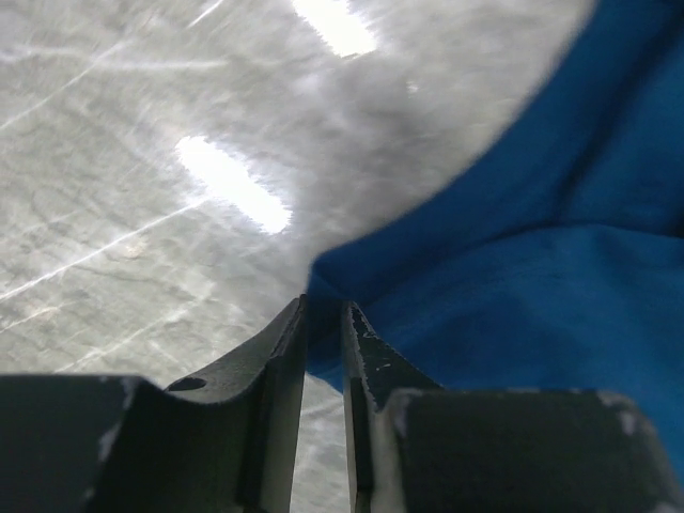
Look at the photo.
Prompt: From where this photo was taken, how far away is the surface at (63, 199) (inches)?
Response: 5.9

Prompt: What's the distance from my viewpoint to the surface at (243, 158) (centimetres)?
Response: 14.3

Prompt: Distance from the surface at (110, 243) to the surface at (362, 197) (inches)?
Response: 3.8

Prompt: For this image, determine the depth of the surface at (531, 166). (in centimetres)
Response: 13.8

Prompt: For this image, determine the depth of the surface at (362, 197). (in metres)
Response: 0.146

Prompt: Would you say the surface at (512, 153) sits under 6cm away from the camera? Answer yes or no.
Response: no

